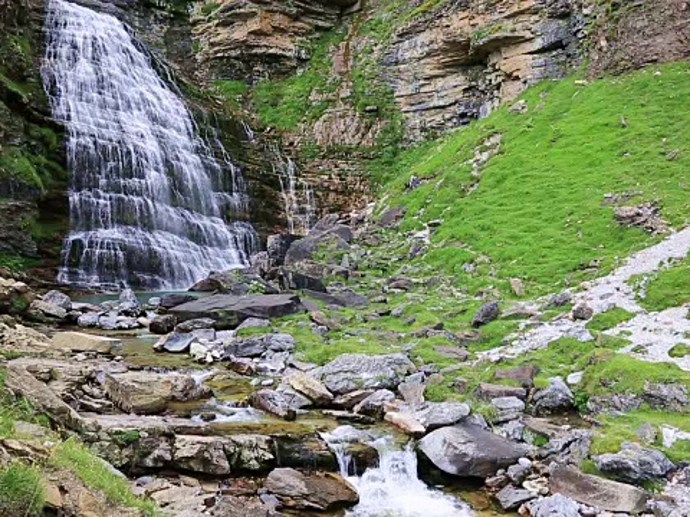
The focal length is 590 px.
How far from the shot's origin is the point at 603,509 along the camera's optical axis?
23.7 ft

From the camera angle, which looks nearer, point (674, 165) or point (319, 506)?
point (319, 506)

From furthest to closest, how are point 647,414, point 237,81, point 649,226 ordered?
point 237,81 > point 649,226 > point 647,414

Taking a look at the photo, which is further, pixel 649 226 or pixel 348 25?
pixel 348 25

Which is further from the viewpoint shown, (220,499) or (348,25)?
(348,25)

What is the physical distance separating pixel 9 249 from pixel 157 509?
60.0ft

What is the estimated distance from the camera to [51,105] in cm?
2543

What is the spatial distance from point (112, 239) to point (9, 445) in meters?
20.3

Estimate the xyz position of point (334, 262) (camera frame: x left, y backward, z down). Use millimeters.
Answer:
(412, -21739, 131)

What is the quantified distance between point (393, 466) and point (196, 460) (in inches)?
108

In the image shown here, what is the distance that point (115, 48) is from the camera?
31.7 metres

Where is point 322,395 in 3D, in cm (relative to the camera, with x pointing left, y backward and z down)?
(39, -1031, 238)

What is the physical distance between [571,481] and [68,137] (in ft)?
78.6

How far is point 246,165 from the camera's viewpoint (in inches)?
1307

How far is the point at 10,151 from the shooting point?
870 inches

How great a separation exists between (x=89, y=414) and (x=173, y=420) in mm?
1154

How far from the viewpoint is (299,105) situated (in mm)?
40009

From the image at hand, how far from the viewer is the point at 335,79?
4104 cm

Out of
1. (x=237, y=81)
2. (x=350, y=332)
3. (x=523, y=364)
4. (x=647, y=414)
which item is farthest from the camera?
(x=237, y=81)

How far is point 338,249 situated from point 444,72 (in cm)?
1863

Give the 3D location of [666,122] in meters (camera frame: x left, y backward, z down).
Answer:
(-11.46, -22.09, -4.86)

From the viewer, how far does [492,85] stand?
33610 mm

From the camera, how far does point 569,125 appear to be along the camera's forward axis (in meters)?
25.0
